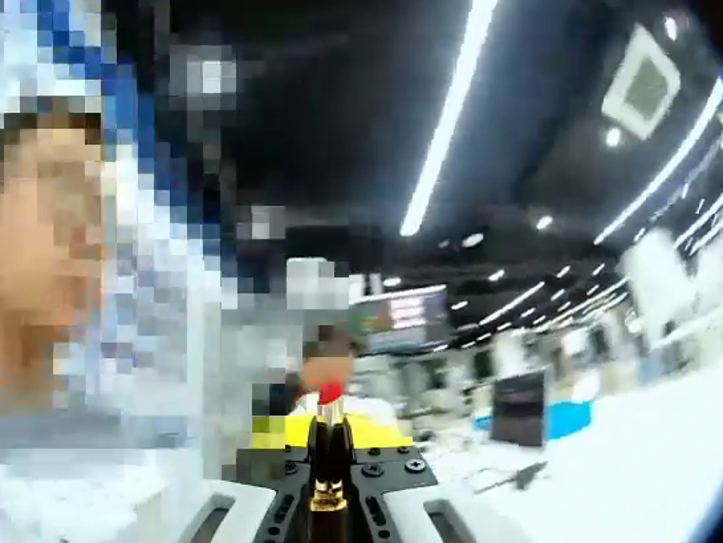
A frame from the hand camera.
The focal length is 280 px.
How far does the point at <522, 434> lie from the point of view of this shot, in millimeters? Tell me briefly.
The depth of the point at <522, 434> is 638mm.
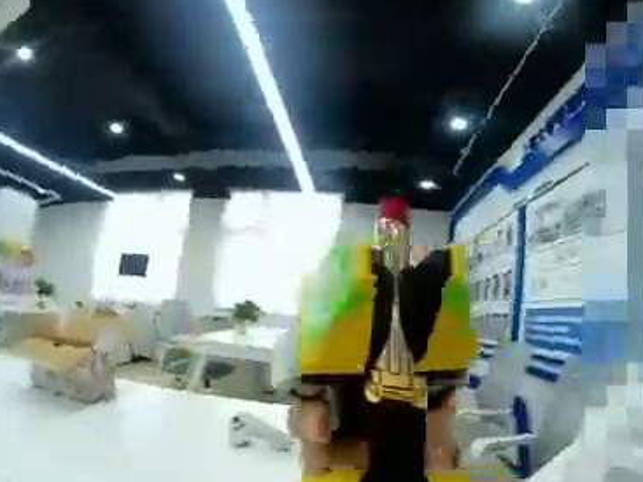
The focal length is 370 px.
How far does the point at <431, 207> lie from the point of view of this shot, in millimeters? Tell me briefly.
The depth of the point at <431, 207> is 5234mm.
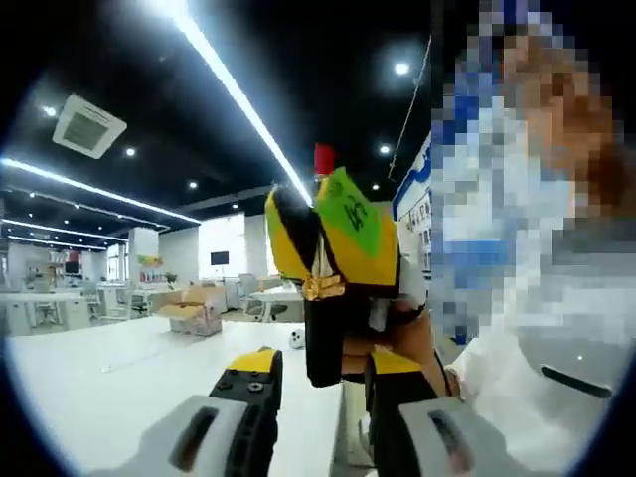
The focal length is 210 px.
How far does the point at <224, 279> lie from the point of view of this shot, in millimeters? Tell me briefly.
The depth of the point at <224, 279> is 4902mm.
